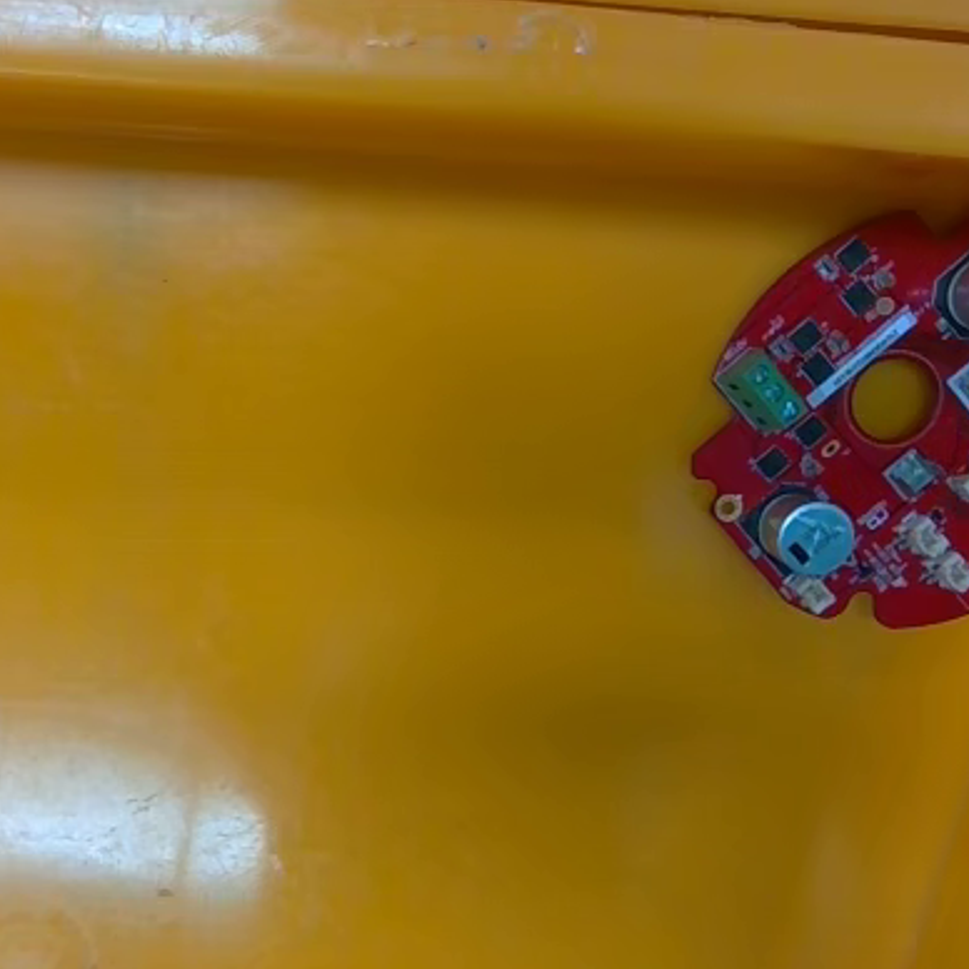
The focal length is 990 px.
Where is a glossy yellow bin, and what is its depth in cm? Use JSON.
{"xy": [253, 383], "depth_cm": 21.7}
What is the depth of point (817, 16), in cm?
13.7
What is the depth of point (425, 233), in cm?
20.8
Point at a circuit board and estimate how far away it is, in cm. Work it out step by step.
Position in the image: (795, 470)
Opposite edges: (844, 236), (844, 608)
Span in pixels = 608 - 236 = 372 px
True span ~ 8.3 cm
Depth = focal length * true span / span in pixels = 990 * 8.3 / 372 = 22.1 cm
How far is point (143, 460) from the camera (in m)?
0.223
